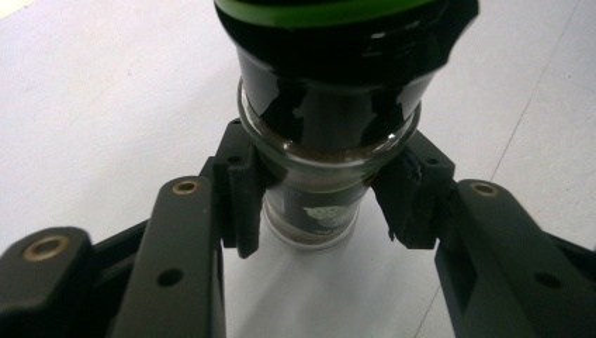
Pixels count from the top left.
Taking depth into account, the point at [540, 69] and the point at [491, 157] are 7.6 cm apart.
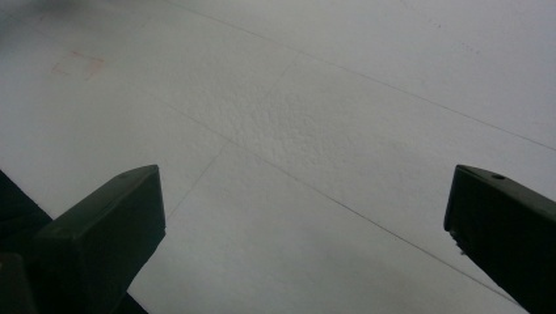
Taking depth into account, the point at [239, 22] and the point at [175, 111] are 10.0 cm apart.
